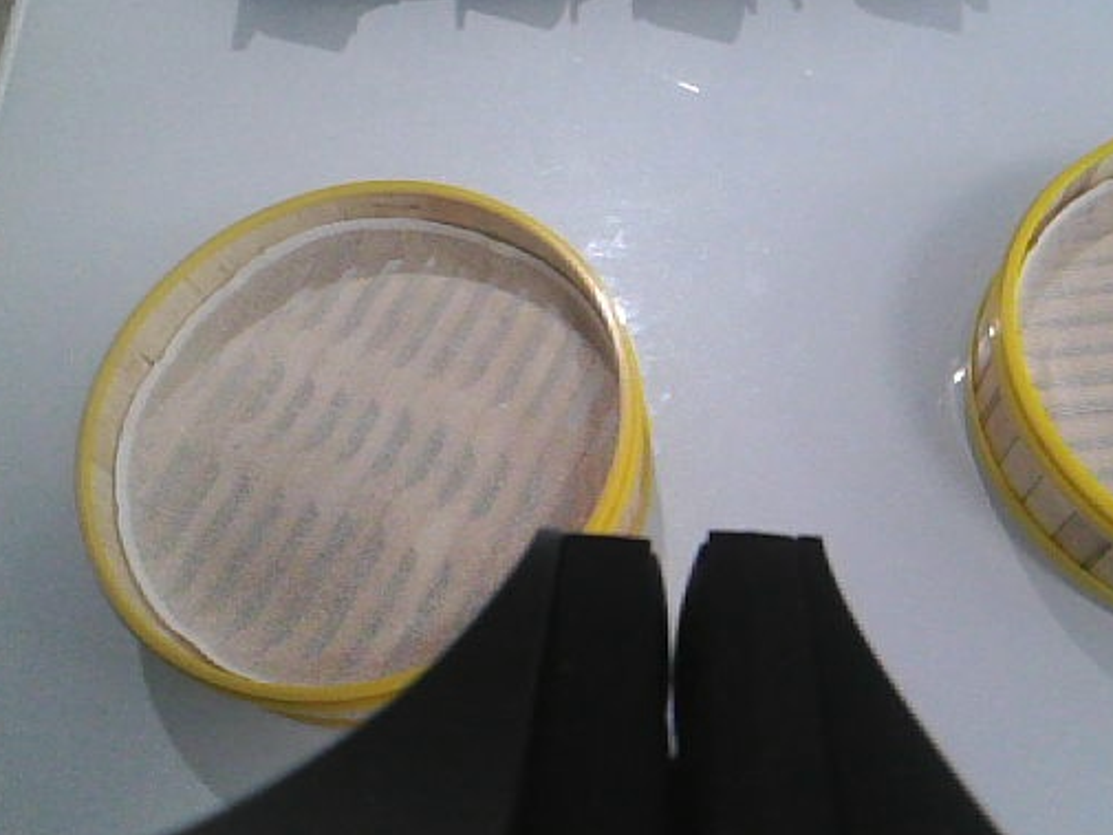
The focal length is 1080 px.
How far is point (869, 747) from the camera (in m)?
0.082
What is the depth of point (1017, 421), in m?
0.414
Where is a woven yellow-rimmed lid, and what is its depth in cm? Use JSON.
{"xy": [377, 384], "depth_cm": 47.3}
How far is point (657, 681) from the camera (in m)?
0.089
